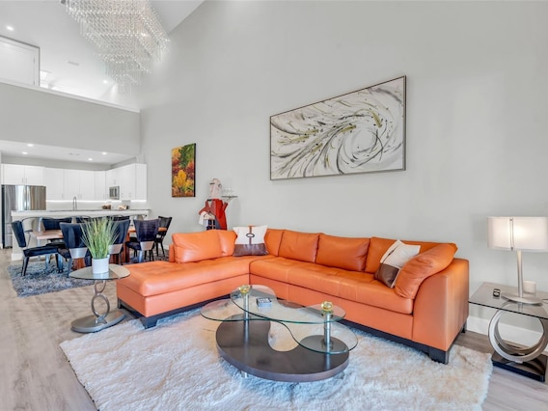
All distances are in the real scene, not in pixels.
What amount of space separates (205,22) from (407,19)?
4341mm

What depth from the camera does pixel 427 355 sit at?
220 cm

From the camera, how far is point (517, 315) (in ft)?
8.33

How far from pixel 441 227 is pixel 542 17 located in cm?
197

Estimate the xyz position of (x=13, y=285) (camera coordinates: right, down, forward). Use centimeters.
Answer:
(-384, 117, 402)

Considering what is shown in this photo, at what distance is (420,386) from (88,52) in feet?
32.8

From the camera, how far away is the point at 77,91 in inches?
393

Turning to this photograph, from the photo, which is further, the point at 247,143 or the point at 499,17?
the point at 247,143

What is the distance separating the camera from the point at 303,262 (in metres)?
3.51

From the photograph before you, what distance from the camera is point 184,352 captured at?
221 cm

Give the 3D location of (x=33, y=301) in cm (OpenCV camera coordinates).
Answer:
(-296, 118, 337)

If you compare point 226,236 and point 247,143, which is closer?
point 226,236

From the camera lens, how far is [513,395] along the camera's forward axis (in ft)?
5.89

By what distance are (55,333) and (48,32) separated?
25.6ft

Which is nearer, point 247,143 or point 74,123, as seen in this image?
point 247,143

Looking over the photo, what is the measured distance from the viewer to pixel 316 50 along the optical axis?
3889 mm

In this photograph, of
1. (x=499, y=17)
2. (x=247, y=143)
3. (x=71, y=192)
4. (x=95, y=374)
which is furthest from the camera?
(x=71, y=192)

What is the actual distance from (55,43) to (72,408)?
9.11m

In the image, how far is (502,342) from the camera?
2.23 m

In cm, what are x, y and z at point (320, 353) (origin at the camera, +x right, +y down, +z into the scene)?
(31, 100, 188)

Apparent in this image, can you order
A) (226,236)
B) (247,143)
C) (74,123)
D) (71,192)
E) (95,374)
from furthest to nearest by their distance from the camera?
(71,192)
(74,123)
(247,143)
(226,236)
(95,374)

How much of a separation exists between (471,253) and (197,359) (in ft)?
8.84

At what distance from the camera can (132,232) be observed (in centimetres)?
579
